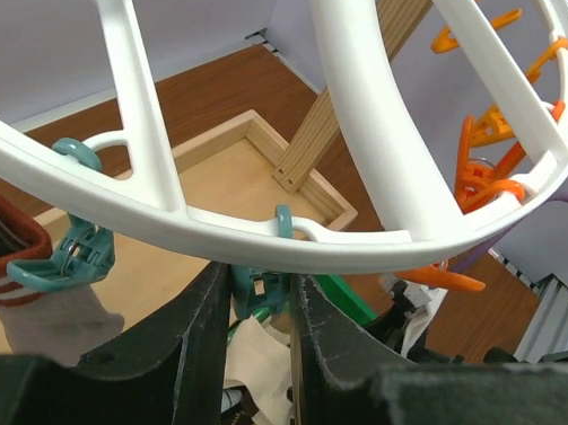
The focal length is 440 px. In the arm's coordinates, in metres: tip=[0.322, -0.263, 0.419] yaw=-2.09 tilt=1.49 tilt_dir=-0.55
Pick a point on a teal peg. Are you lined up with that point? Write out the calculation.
Teal peg: pixel (260, 286)
Spot straight below the gripper: (259, 267)
Offset right in the image: about -0.001 m
Offset up in the image: about -0.009 m
Image right, in the arm's axes = (cos(yaw), sin(yaw)) = (cos(-2.09), sin(-2.09)) = (-0.496, -0.868)
Image up, in the arm's axes = (-sin(yaw), cos(yaw)) = (0.868, -0.496)
Move = offset right * image right + offset up * image up = -0.001 * (-0.496, -0.868) + (-0.009) * (0.868, -0.496) = (-0.007, 0.005) m
New position = tip + move = (0.322, -0.263) + (-0.007, 0.005) = (0.315, -0.258) m
Length of the move = sqrt((-0.007)^2 + 0.005^2) = 0.009 m
Lined up (within 0.02 m)? 0.009 < 0.02, so yes
